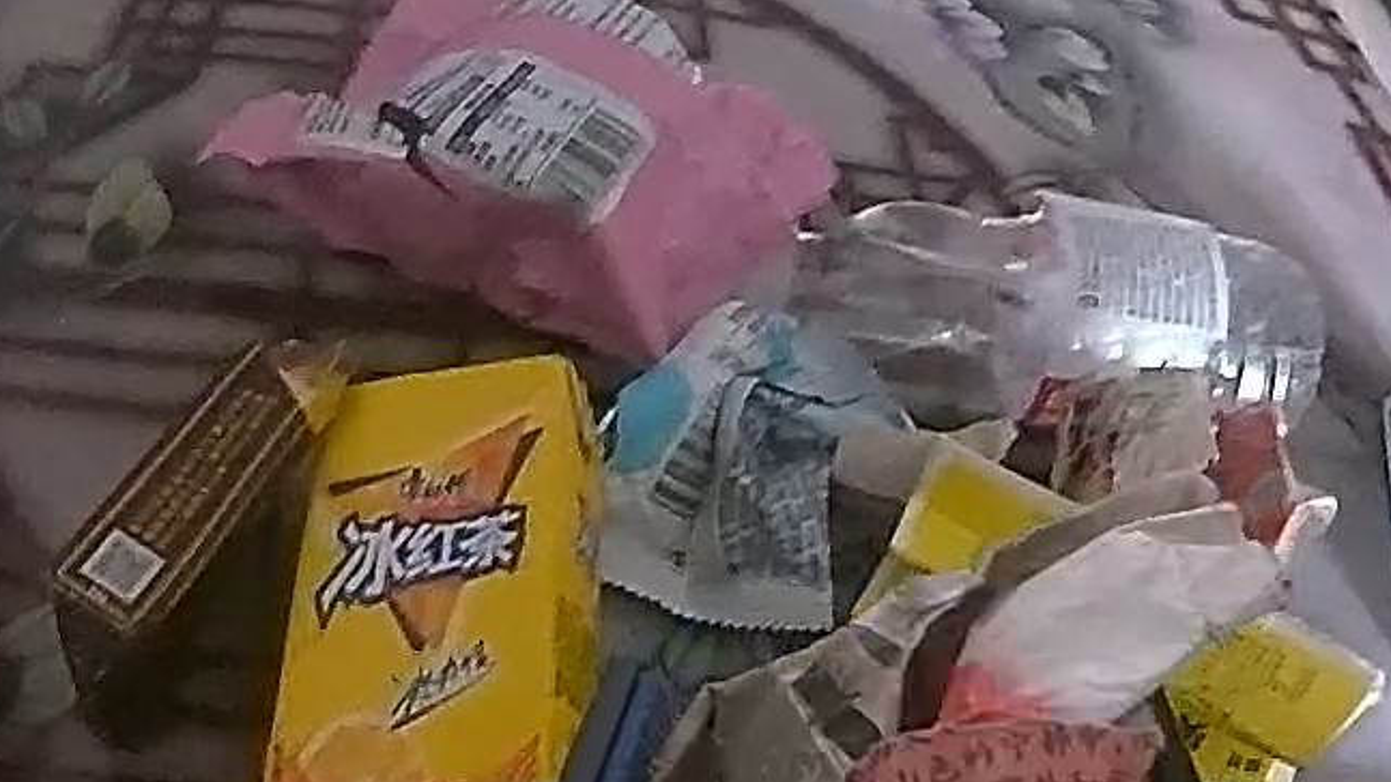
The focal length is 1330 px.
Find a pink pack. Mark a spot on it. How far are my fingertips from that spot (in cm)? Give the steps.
Where the fingertips would meet: pixel (877, 722), depth ≈ 13.1 cm
Pink pack: pixel (538, 157), depth ≈ 29.6 cm
Ahead = object depth - fingertip depth = 29.6 - 13.1 = 16.5 cm
Right of the fingertips ≈ -7.9 cm
Down from the fingertips ≈ -8.6 cm
Distance = √(ahead² + right² + down²) = √(16.5² + (-7.9)² + (-8.6)²) = 20.2 cm
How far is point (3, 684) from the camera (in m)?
0.230
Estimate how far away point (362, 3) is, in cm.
40.8
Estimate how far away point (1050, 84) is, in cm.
51.2
